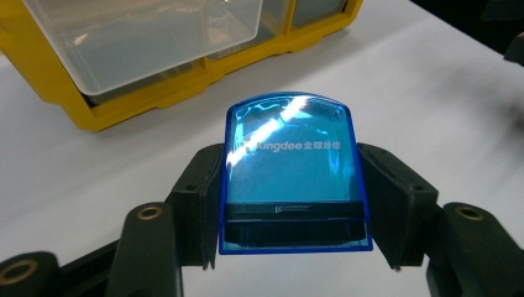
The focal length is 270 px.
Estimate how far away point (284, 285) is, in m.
0.21
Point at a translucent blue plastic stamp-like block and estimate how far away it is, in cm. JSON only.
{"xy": [293, 203], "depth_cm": 8.5}
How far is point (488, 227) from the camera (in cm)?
6.1
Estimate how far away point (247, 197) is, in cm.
8.6
